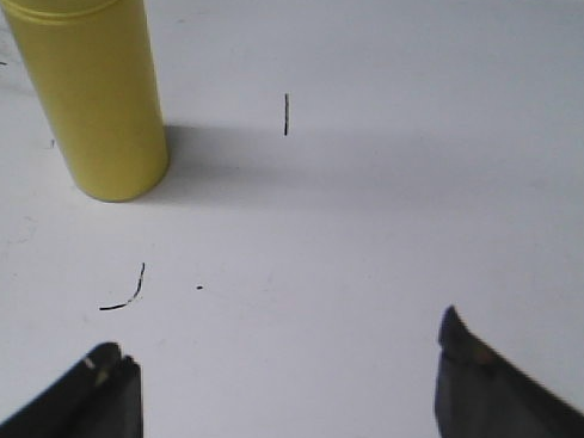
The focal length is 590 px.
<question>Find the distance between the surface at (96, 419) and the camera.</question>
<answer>92 millimeters.</answer>
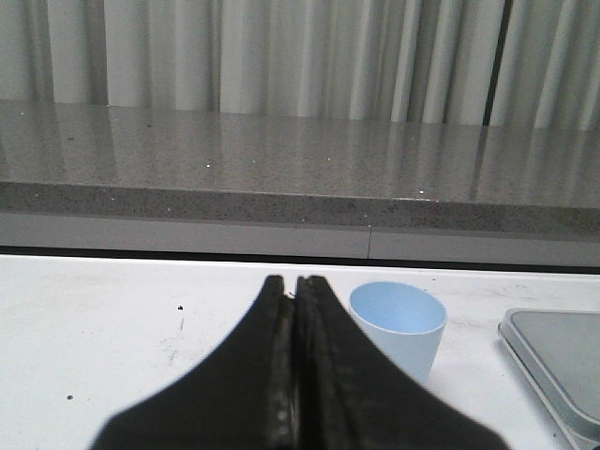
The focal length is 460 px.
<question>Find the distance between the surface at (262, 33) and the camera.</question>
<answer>1011 millimeters.</answer>
